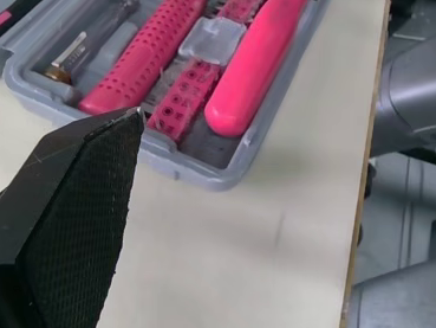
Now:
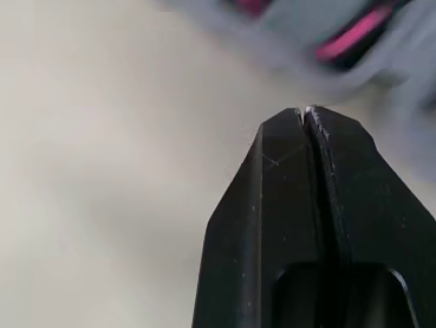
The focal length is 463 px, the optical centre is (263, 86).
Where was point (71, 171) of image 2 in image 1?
out of view
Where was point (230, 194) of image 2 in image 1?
on the gripper
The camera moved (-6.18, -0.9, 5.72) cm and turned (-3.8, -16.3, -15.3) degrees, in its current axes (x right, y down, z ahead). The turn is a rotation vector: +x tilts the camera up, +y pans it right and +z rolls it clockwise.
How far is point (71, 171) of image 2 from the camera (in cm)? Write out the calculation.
Same point in image 1: out of view, so can't triangulate
Depth by eye ≈ 13.8 cm
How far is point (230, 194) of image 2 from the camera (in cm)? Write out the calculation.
Same point in image 1: it moves with the camera, so can't triangulate
Depth by eye ≈ 7.1 cm
